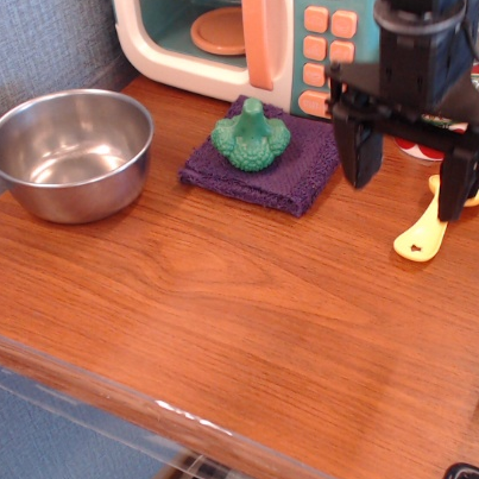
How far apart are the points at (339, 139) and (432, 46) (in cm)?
8.2
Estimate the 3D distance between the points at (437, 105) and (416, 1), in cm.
5.4
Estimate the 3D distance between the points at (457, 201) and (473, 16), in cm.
8.7
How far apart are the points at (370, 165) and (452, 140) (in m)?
0.063
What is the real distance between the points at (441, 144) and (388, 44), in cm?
5.8
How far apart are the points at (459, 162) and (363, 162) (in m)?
0.066
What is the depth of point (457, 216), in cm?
37.1
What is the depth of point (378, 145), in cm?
40.3
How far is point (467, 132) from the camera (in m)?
0.343
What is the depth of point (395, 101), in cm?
34.7
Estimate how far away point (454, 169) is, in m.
0.348
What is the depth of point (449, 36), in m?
0.323
